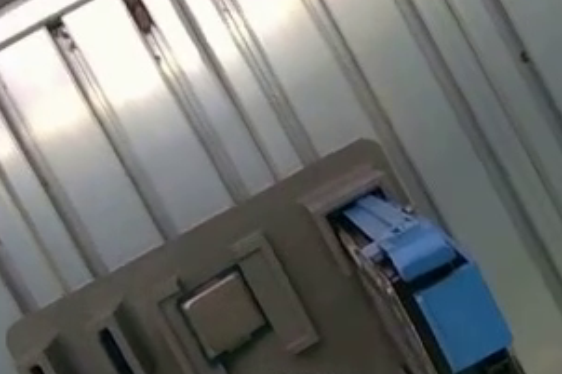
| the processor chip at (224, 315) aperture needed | 3.4 centimeters. |
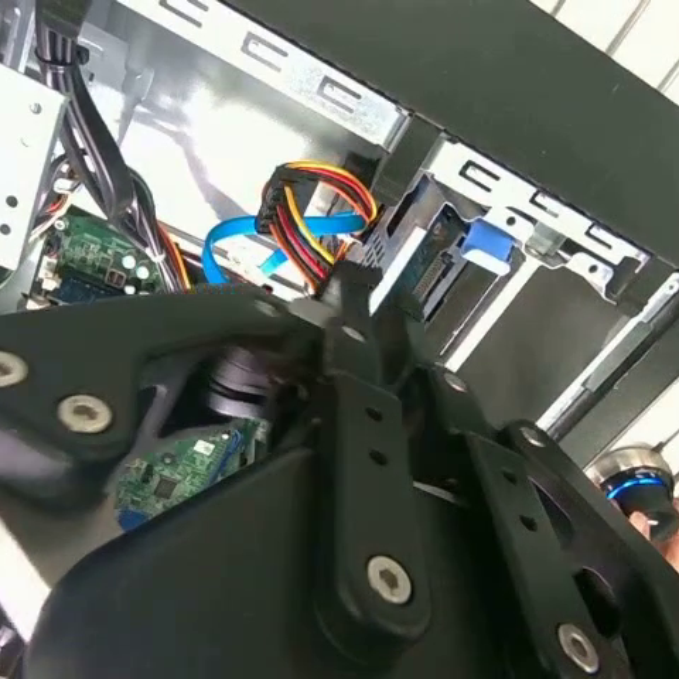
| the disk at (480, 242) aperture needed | 1.7 centimeters. |
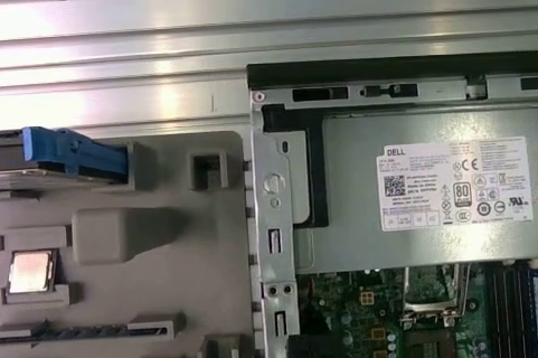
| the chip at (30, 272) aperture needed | 3.5 centimeters. |
